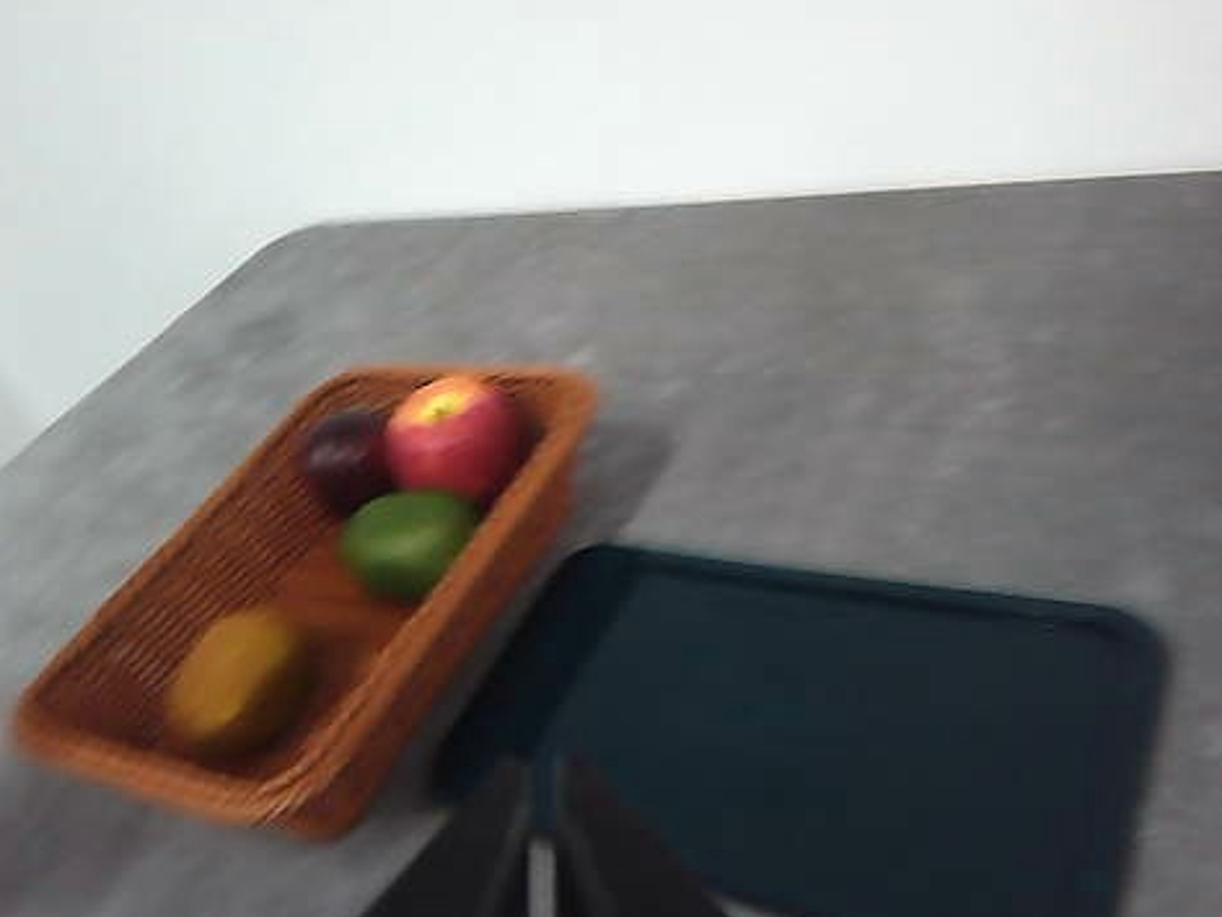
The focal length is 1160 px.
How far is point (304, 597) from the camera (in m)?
0.622
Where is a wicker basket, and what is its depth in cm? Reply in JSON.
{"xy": [260, 545], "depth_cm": 63.2}
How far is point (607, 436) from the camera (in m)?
0.663
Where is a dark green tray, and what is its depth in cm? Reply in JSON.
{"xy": [904, 765], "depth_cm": 43.7}
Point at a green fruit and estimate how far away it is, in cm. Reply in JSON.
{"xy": [402, 537], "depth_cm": 55.3}
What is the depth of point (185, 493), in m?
0.768
